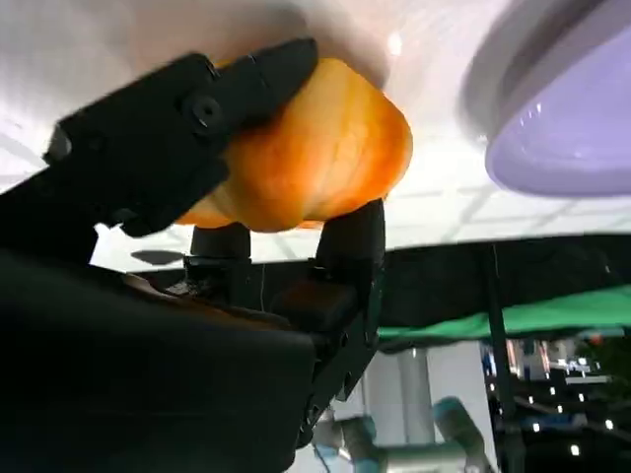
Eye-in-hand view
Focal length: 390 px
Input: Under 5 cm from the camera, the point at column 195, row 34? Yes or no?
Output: no
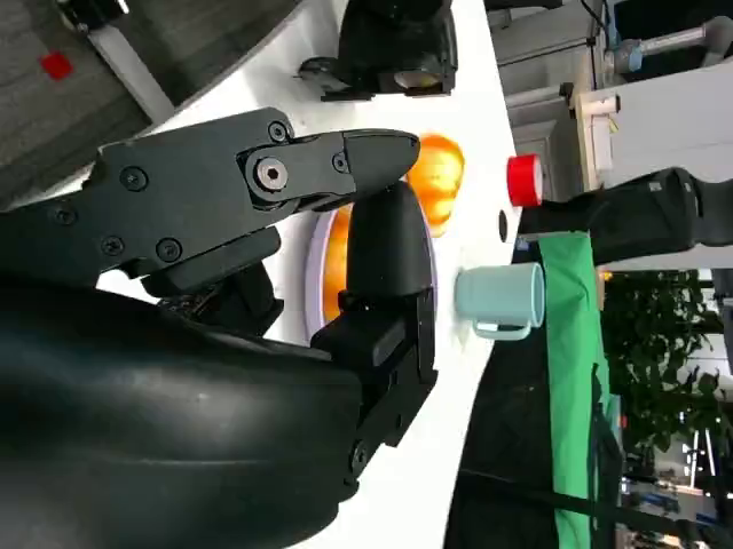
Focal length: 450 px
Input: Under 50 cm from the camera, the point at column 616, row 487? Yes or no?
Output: no
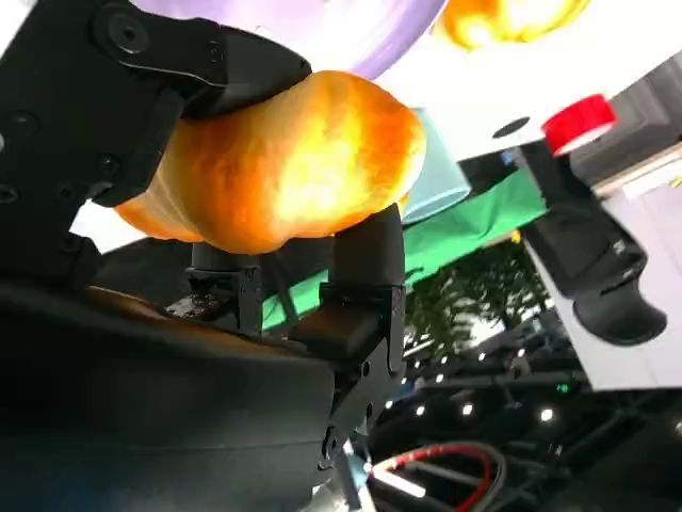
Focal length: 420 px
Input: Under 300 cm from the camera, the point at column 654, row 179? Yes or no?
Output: yes
